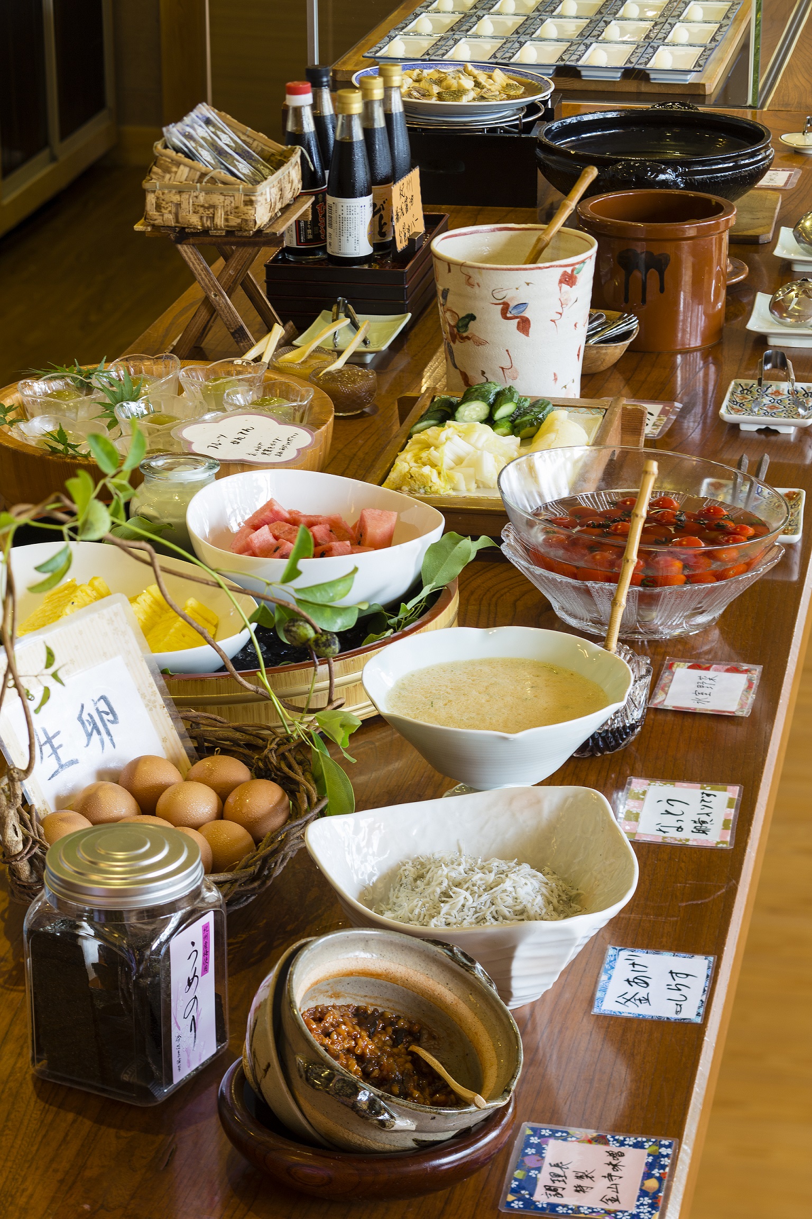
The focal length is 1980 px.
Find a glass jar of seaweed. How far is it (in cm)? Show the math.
Position in the image: (127, 964)
Edge pixels: (125, 1099), (127, 825)
Apparent size = sqrt((127 - 125)**2 + (1099 - 825)**2) = 274 px
True size ~ 16.1 cm
Distance from the camera = focal length * true size / apparent size = 1980 * 16.1 / 274 = 116.3 cm
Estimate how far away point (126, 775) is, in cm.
135.4
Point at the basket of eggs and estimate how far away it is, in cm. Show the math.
Position in the image: (214, 802)
Edge pixels: (42, 819), (324, 800)
Apparent size = sqrt((324 - 42)**2 + (819 - 800)**2) = 283 px
True size ~ 19.0 cm
Distance from the camera = focal length * true size / apparent size = 1980 * 19.0 / 283 = 132.9 cm
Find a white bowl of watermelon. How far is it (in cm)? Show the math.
Position in the image: (330, 523)
Edge pixels: (186, 516), (430, 545)
Apparent size = sqrt((430 - 186)**2 + (545 - 516)**2) = 246 px
True size ~ 20.2 cm
Distance from the camera = focal length * true size / apparent size = 1980 * 20.2 / 246 = 162.6 cm
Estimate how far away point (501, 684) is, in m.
1.453
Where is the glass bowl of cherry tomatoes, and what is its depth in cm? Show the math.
Position in the image: (672, 536)
Edge pixels: (511, 519), (782, 551)
Apparent size = sqrt((782 - 511)**2 + (551 - 519)**2) = 273 px
True size ~ 22.8 cm
Distance from the camera = focal length * true size / apparent size = 1980 * 22.8 / 273 = 165.4 cm
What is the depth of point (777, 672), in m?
1.658
